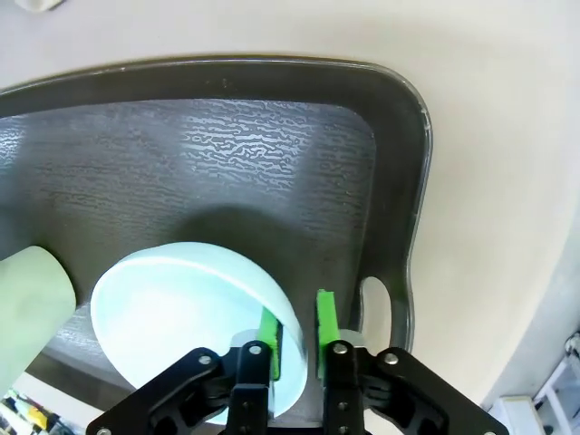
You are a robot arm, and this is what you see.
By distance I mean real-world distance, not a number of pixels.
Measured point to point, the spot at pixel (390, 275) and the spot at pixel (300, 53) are 113 millimetres apart.
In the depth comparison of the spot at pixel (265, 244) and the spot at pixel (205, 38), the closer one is the spot at pixel (205, 38).
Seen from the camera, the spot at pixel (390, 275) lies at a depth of 154 millimetres.
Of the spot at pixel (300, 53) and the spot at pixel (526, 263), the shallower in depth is the spot at pixel (300, 53).
